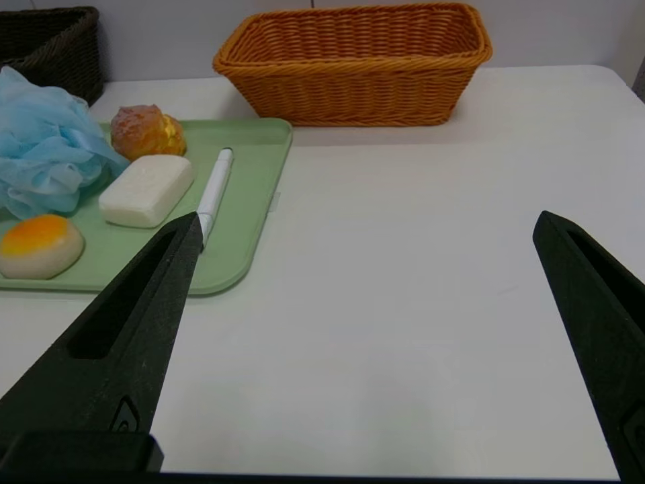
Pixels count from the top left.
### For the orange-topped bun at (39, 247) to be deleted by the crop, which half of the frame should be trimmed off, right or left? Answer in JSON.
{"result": "left"}

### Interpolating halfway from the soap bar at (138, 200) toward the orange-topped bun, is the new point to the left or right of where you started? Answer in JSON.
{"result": "left"}

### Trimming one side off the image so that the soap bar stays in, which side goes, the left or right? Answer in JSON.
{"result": "right"}

